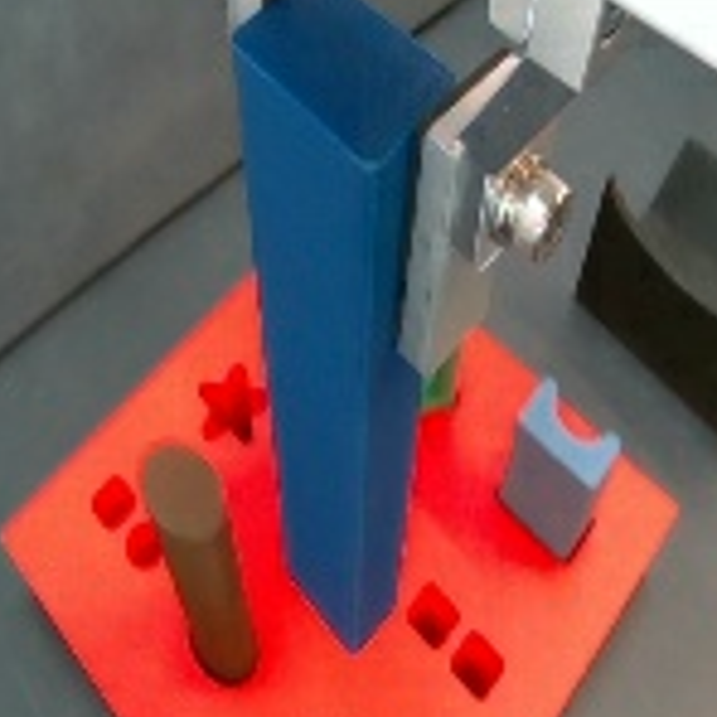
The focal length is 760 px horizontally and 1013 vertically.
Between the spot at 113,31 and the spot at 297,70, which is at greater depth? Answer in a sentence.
Of the spot at 113,31 and the spot at 297,70, the one sitting further away is the spot at 113,31.
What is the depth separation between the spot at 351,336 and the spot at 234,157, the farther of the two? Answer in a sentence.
The spot at 234,157 is more remote from the camera than the spot at 351,336 by 38.3 cm.
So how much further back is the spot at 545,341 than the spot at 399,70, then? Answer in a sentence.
The range offset of the spot at 545,341 beyond the spot at 399,70 is 34.3 cm.
